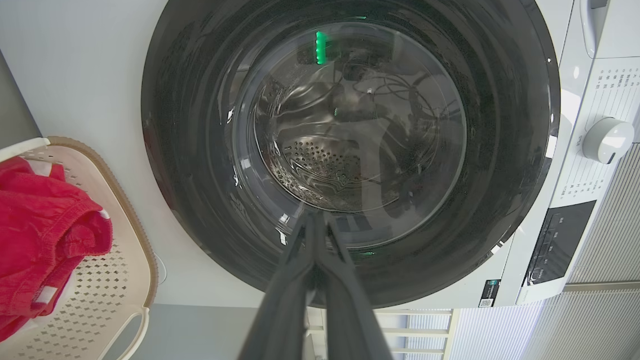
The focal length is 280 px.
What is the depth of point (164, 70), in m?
0.280
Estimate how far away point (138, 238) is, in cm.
39.9
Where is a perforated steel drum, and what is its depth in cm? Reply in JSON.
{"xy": [324, 161], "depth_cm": 37.8}
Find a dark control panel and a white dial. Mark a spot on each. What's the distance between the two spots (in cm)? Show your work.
Dark control panel: at (560, 240), depth ≈ 37.7 cm
White dial: at (608, 139), depth ≈ 30.7 cm
Offset in the image plane ≈ 13.3 cm
Depth offset = 37.7 - 30.7 = 7.0 cm
Total distance = sqrt(offset in the image plane^2 + depth offset^2) = sqrt(13.3^2 + 7.0^2) = 15.0 cm
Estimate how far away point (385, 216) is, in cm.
38.6
